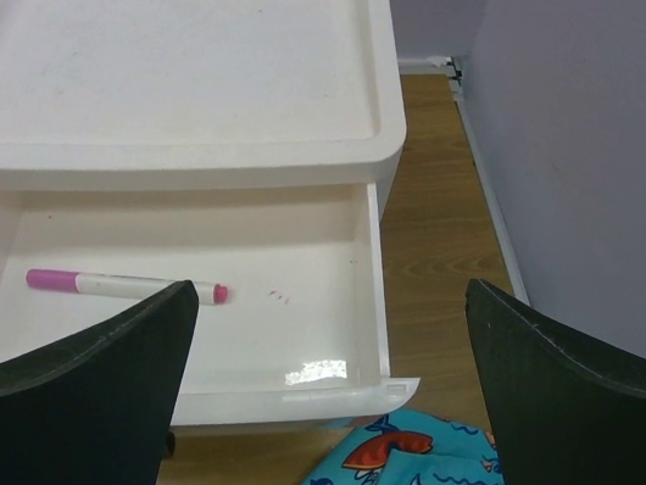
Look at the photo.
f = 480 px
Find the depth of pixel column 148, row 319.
Roughly 0.116 m from the viewpoint.
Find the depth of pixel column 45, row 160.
Roughly 0.252 m from the viewpoint.
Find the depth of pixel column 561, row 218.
Roughly 0.497 m from the viewpoint.
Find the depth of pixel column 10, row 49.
Roughly 0.301 m from the viewpoint.
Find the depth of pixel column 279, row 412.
Roughly 0.226 m from the viewpoint.
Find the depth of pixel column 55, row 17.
Roughly 0.316 m from the viewpoint.
